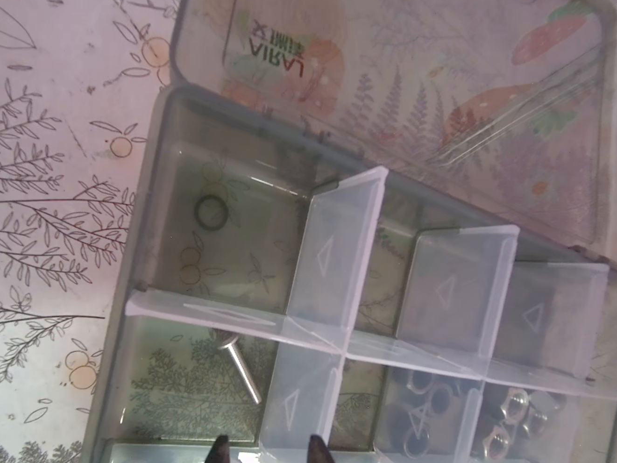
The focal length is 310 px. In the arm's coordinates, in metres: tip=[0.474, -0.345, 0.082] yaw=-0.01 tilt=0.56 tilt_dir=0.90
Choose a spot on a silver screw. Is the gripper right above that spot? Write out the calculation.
Silver screw: pixel (229, 344)
Where the gripper would land: (229, 377)
Gap right in the picture ≈ 0.000 m
Gap up in the picture ≈ 0.016 m
Picture right, in the arm's axes = (cos(yaw), sin(yaw)) = (cos(-0.01), sin(-0.01)) = (1.000, -0.010)
Picture up, in the arm's axes = (-sin(yaw), cos(yaw)) = (0.010, 1.000)
Move = gap right * picture right + gap up * picture up = 0.000 * (1.000, -0.010) + 0.016 * (0.010, 1.000) = (0.000, 0.016) m
Goal = tip + move = (0.474, -0.345) + (0.000, 0.016) = (0.474, -0.329) m
Length of the move = sqrt(0.000^2 + 0.016^2) = 0.016 m
Lined up (within 0.02 m)? 0.016 < 0.02, so yes
